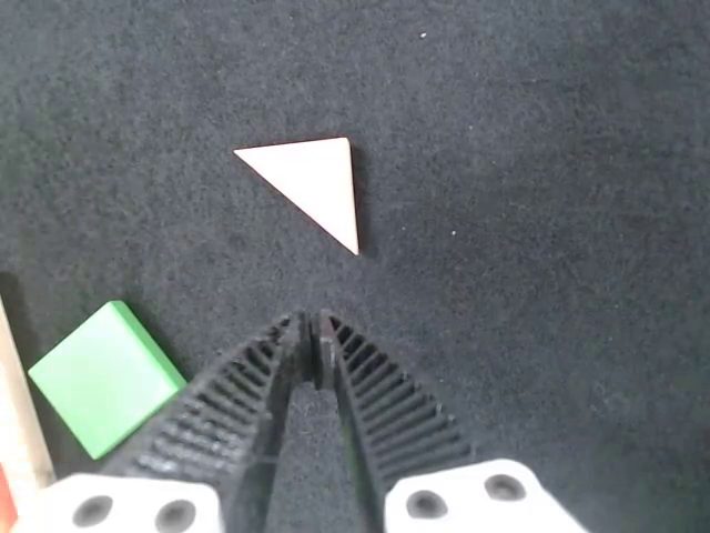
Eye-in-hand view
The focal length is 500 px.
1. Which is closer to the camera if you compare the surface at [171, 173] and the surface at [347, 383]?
the surface at [347, 383]
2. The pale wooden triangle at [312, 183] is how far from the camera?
161 millimetres
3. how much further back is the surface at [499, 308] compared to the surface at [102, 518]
86 millimetres
